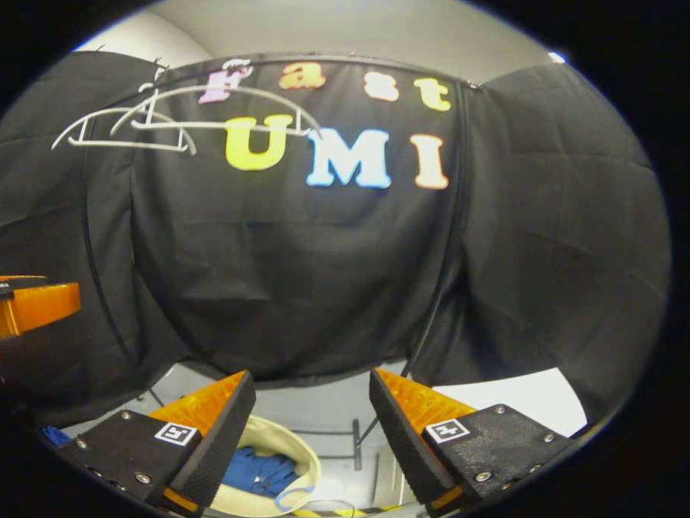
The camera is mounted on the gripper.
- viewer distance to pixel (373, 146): 94.4 centimetres.
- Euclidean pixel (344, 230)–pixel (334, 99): 70.1 centimetres.
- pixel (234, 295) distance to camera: 96.6 centimetres.
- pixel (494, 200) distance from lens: 88.6 centimetres.
